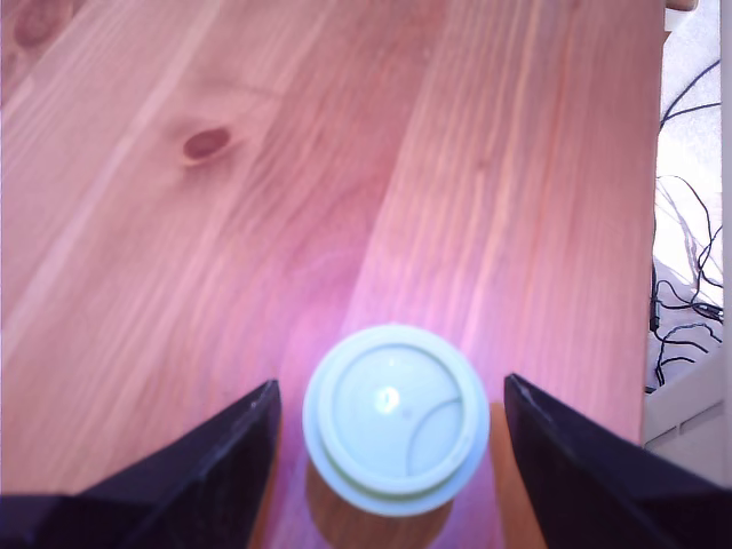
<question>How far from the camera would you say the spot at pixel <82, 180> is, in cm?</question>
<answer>17.1</answer>
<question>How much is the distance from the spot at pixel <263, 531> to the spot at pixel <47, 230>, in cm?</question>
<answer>11.3</answer>
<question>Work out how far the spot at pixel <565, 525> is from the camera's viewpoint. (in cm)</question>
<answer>9.4</answer>
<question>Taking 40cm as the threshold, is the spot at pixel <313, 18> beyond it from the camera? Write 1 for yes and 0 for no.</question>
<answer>0</answer>
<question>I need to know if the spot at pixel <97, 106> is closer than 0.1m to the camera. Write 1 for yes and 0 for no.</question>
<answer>0</answer>
